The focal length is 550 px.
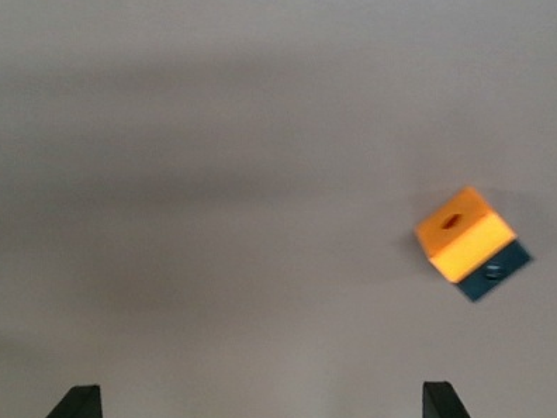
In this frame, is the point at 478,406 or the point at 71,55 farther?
the point at 478,406

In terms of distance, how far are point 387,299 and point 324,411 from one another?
0.169 m

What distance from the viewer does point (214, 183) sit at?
1.812 ft

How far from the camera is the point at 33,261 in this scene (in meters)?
0.593

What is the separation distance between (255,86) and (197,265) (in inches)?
7.92

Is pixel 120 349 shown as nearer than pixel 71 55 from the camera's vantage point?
No

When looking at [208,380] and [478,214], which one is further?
[208,380]

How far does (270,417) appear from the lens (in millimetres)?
663

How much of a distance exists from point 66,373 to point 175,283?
0.182 metres

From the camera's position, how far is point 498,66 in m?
0.498

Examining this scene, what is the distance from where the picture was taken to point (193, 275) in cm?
59.2

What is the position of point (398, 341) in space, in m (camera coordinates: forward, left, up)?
(0.616, -0.137, -0.150)

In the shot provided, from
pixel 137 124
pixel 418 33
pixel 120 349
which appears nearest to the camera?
pixel 418 33

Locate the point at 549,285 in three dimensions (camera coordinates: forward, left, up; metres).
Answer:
(0.583, -0.295, -0.083)

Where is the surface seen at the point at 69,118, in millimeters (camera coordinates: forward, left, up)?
(532, 202, 88)

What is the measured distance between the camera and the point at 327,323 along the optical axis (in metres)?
0.609

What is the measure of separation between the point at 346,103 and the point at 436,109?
8.7cm

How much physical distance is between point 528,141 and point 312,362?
0.336 meters

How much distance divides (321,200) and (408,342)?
20.0cm

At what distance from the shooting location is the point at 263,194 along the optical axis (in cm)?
55.5

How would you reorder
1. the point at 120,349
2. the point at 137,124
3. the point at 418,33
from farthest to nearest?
the point at 120,349 > the point at 137,124 > the point at 418,33

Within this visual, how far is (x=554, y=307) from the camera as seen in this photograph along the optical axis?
0.592 m

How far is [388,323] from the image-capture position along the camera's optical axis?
60.7 cm
